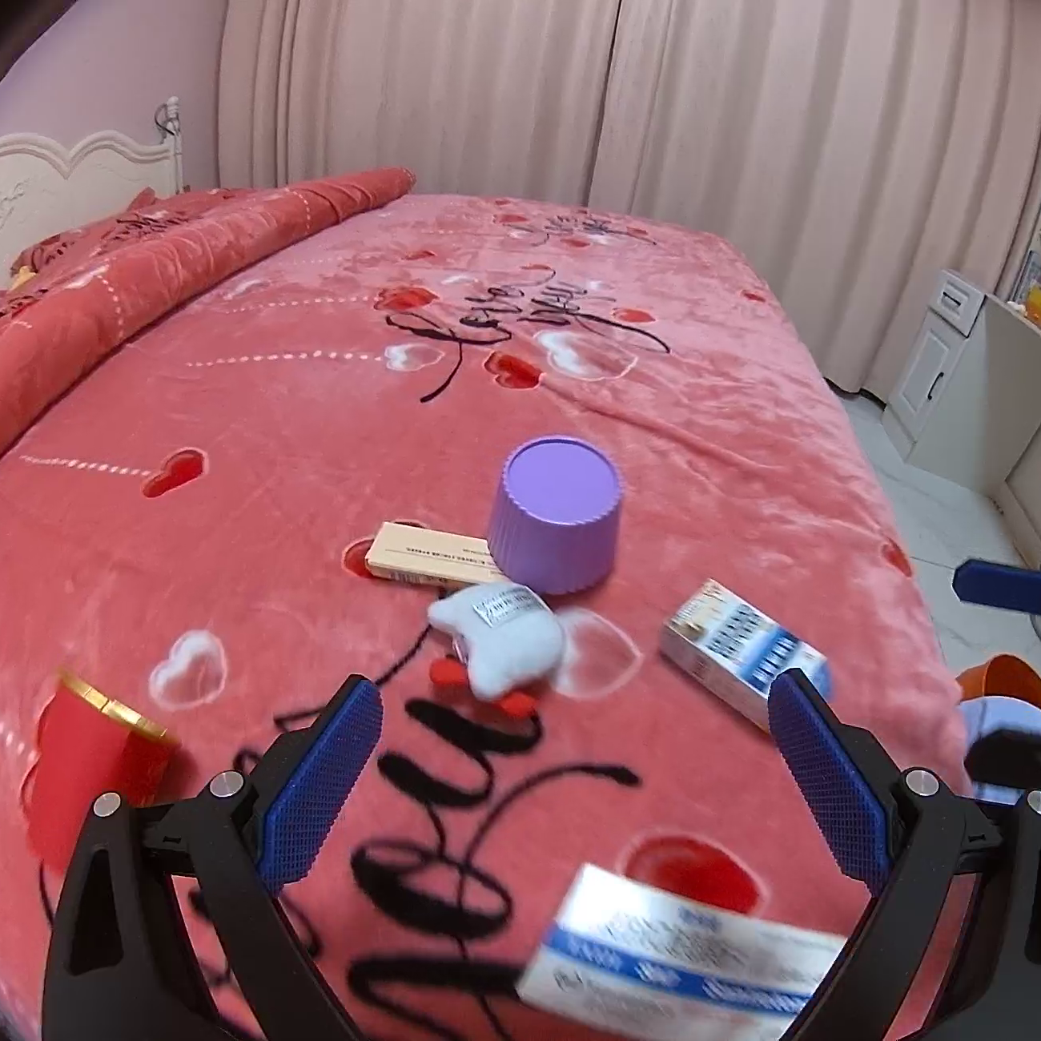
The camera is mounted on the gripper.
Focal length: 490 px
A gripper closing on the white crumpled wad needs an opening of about 4.4 cm.
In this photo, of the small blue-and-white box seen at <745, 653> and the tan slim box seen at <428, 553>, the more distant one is the tan slim box.
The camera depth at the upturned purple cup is 20.4 cm.
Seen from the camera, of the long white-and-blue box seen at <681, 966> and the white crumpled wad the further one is the white crumpled wad.
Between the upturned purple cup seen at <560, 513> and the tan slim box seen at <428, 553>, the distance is 7.5 cm.
